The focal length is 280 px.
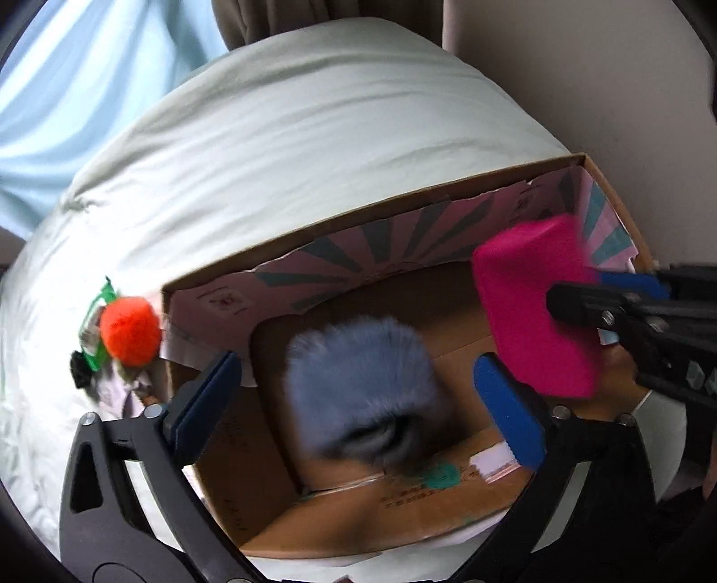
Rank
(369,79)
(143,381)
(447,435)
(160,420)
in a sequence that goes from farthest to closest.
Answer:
(369,79)
(143,381)
(447,435)
(160,420)

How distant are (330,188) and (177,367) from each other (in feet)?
0.635

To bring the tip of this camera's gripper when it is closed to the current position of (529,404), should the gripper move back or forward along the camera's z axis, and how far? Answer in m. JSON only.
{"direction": "back", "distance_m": 0.064}

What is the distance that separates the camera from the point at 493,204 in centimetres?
15.8

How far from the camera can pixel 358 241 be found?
159 millimetres

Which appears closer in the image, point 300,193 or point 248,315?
point 248,315

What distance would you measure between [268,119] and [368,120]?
127 mm

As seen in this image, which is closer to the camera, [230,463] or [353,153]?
[230,463]

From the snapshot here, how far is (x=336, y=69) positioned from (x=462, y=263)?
1.073 ft

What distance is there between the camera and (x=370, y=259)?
18.1cm

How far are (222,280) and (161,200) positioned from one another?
225mm

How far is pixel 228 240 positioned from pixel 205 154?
0.149 m

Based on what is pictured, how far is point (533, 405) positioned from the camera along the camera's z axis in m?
0.066

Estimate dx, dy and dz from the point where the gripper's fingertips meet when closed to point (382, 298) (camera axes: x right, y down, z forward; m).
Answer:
(0.021, -0.021, 0.084)

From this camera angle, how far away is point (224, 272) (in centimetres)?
14.7

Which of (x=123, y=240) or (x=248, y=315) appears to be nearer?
(x=248, y=315)

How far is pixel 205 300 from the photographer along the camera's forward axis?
6.27 inches

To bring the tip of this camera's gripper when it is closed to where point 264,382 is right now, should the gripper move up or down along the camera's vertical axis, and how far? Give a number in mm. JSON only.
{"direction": "down", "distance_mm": 47}

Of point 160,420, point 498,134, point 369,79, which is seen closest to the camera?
point 160,420

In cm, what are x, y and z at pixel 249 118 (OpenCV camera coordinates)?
(-13.9, -21.4, 29.4)

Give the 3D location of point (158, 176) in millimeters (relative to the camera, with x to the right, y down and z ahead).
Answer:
(-272, -144, 286)

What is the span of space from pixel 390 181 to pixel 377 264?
0.305ft

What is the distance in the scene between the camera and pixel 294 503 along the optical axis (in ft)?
0.515

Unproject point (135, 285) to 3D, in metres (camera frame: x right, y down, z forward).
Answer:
(-0.245, 0.005, 0.232)

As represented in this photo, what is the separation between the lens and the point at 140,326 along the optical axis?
207mm

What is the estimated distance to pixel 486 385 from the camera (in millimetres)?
92

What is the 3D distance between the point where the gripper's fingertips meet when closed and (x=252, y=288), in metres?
0.081
